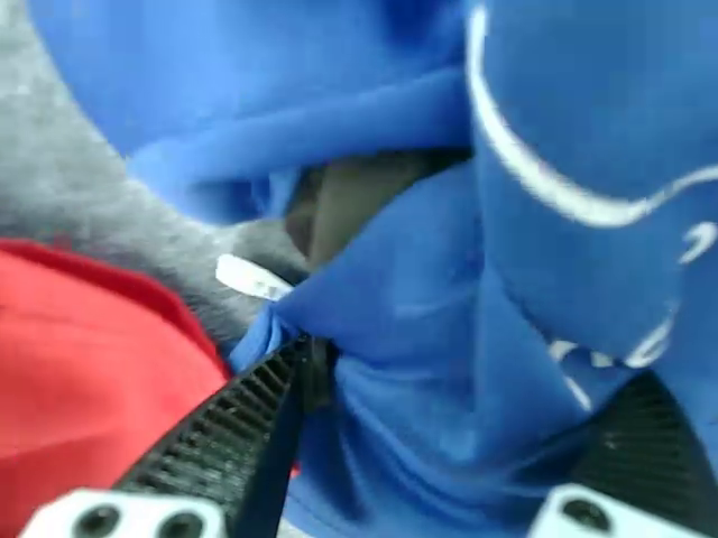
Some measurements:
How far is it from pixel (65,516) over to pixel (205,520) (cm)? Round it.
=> 2
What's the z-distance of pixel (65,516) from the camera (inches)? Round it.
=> 3
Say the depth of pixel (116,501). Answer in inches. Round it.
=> 3
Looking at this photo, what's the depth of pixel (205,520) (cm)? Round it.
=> 7
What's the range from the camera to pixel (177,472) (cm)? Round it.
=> 8
